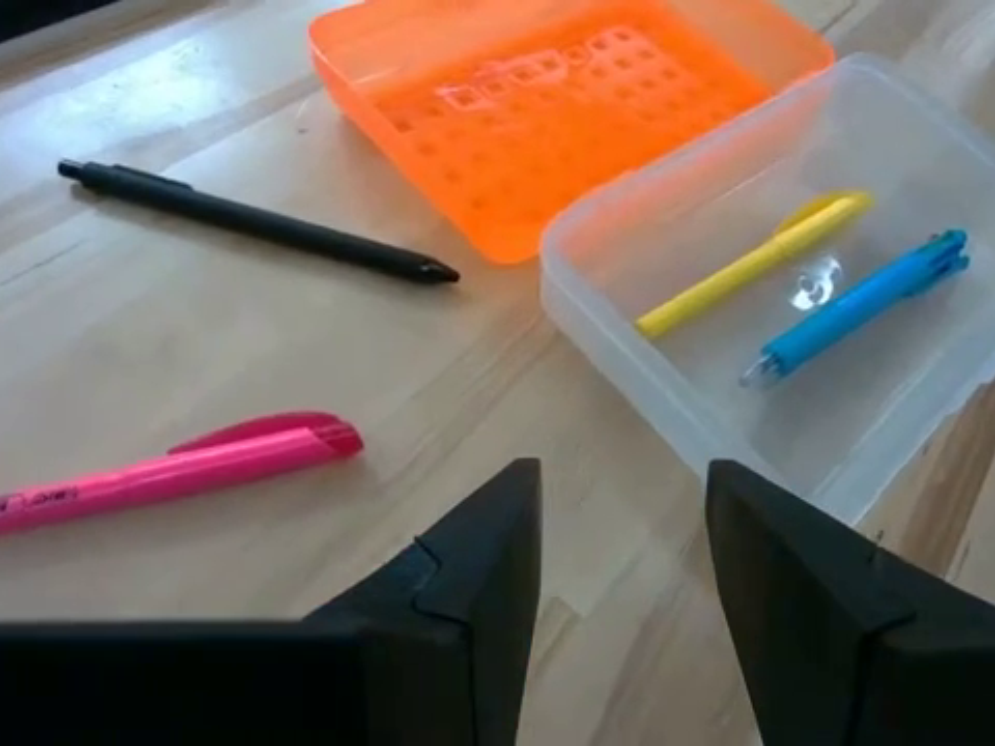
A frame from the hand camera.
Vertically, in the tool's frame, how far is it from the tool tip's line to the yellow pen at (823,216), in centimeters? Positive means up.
2.2
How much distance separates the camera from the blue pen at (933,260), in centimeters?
28.7
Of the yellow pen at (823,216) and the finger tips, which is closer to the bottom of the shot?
The finger tips.
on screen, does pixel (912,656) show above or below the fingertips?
Below.
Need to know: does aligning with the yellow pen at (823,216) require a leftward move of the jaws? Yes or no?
No.
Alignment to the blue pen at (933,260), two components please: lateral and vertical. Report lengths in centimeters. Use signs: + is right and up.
(14.5, 0.6)
